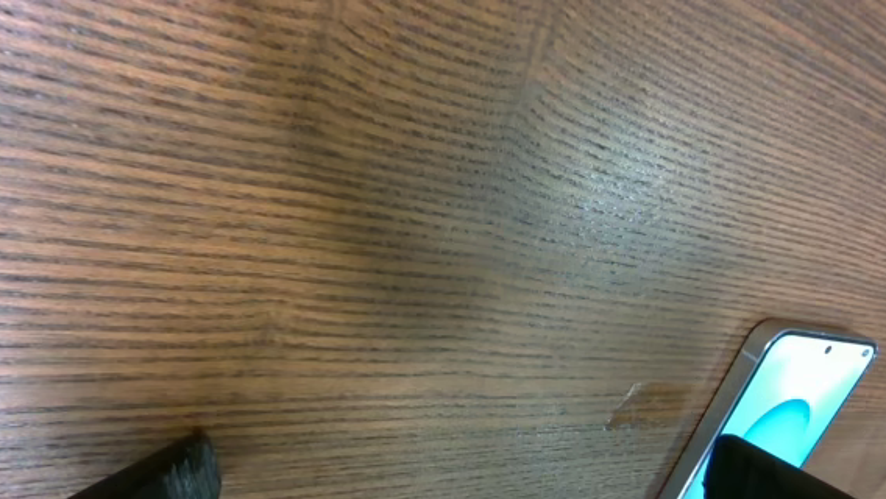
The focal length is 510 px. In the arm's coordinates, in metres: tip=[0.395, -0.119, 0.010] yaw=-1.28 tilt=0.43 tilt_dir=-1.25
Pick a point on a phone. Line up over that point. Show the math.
Phone: at (800, 364)
Going straight down, the gripper lands at: (420, 390)
Offset right in the picture ≈ 0.130 m
Offset up in the picture ≈ -0.024 m (measured parallel to the ground, though from here the point appears above the landing spot)
Picture right, in the arm's axes = (cos(yaw), sin(yaw)) = (cos(-1.28), sin(-1.28)) = (0.287, -0.958)
Picture up, in the arm's axes = (-sin(yaw), cos(yaw)) = (0.958, 0.287)
Move = offset right × picture right + offset up × picture up = 0.130 × (0.287, -0.958) + (-0.024) × (0.958, 0.287) = (0.014, -0.131) m
Goal = tip + move = (0.395, -0.119) + (0.014, -0.131) = (0.409, -0.250) m
Distance to move = √(0.014² + (-0.131)²) = 0.132 m
Already lined up (within 0.02 m)? 0.132 ≥ 0.02, so no
